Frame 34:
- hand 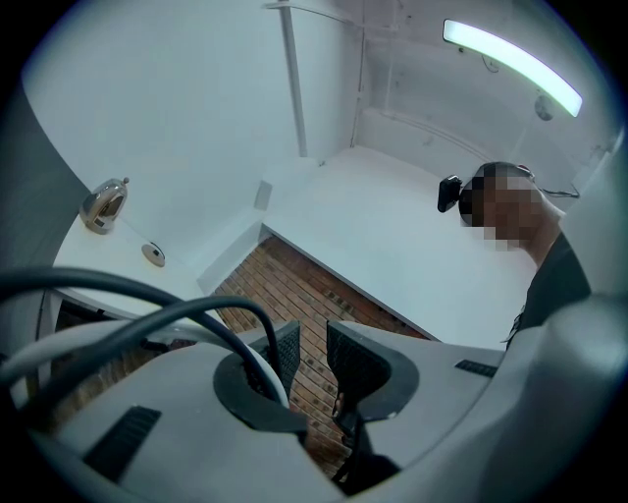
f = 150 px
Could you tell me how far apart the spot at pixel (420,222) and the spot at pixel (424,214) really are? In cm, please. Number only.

12.7

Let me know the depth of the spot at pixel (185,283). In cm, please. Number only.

72.2

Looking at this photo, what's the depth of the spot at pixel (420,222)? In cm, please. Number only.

105.6

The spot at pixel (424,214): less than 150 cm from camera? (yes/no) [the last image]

yes

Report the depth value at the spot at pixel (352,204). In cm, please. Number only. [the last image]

116.0

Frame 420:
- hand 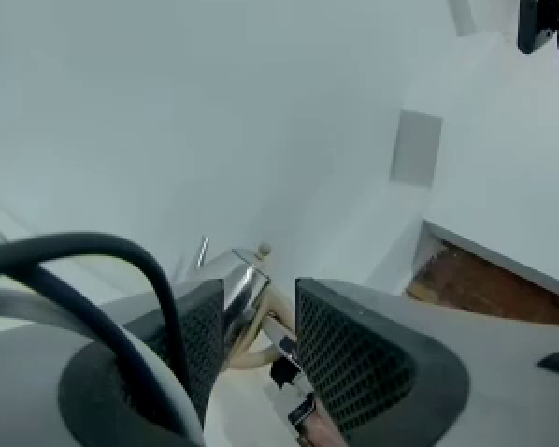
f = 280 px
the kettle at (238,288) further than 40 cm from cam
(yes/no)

yes

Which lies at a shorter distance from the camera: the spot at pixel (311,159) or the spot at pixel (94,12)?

spot at pixel (94,12)

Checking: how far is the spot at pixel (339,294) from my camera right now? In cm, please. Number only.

10.9

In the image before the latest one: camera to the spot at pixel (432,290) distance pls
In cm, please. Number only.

79.0

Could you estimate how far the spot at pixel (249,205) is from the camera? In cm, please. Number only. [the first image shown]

110.6

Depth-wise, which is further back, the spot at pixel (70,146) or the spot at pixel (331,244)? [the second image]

spot at pixel (331,244)

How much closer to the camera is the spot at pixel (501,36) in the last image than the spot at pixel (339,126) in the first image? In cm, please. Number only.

58.4

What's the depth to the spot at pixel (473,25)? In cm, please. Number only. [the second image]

75.6

